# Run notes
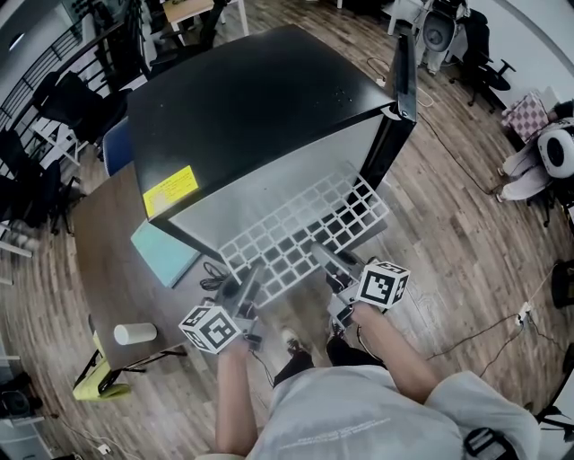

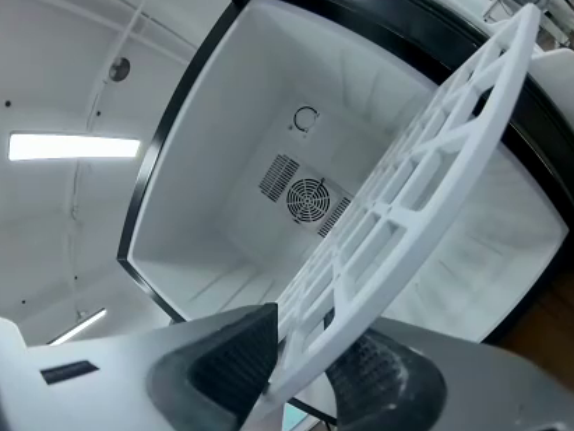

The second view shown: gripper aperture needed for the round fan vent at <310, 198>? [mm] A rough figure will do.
81
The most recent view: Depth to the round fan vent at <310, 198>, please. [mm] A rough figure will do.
385
